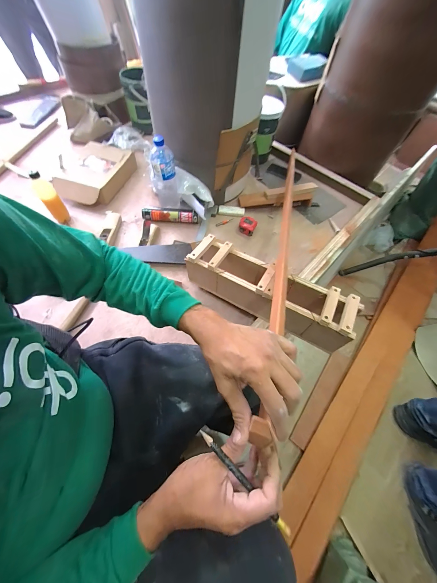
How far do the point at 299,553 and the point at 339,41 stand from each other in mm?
1638

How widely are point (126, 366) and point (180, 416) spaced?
145mm

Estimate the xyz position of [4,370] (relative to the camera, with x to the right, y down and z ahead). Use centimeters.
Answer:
(-20.6, 7.5, 21.0)

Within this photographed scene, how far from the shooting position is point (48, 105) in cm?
102.6

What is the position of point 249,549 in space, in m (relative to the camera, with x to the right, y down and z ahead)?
(0.043, 0.361, 0.325)

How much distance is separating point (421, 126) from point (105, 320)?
86.26 inches

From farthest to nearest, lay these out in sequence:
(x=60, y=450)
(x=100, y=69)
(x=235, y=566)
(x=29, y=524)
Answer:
(x=100, y=69)
(x=235, y=566)
(x=60, y=450)
(x=29, y=524)

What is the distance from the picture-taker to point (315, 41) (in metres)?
1.146

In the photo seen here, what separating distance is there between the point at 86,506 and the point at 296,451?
720 mm

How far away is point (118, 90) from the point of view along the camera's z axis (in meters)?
0.943

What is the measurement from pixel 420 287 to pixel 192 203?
1150 millimetres

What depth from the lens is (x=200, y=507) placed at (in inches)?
10.20

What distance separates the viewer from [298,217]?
89.4 centimetres

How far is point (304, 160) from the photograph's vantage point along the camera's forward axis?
3.190ft

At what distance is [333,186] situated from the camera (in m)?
0.957

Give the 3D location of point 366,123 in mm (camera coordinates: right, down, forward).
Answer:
(566, -646, 826)

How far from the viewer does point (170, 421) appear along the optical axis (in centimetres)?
41.7

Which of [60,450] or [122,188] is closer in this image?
[60,450]

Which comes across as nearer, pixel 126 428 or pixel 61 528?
pixel 61 528

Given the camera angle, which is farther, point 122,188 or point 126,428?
point 122,188

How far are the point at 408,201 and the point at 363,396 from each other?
106.3cm

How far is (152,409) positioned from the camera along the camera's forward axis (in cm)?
42.0

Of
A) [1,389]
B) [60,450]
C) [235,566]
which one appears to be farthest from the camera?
[235,566]
